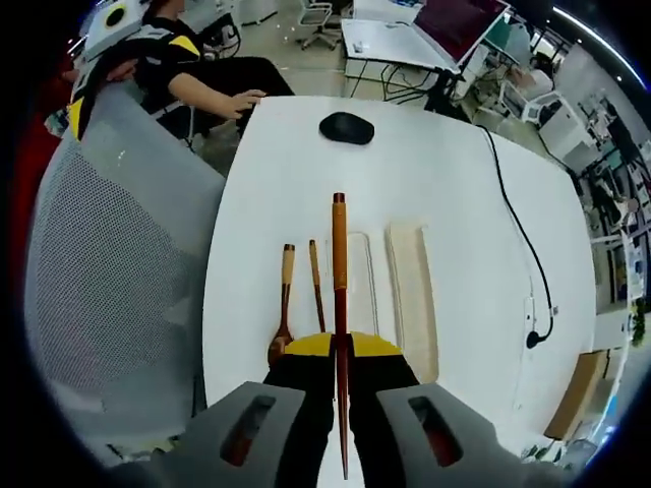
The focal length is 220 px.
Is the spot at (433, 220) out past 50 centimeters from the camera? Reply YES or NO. NO
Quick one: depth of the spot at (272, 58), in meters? 1.698
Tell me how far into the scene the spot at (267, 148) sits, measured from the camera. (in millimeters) 348
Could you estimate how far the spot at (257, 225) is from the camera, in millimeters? 302
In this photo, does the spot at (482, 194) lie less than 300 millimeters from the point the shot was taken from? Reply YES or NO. NO
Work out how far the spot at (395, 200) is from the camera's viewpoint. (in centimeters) 33.1
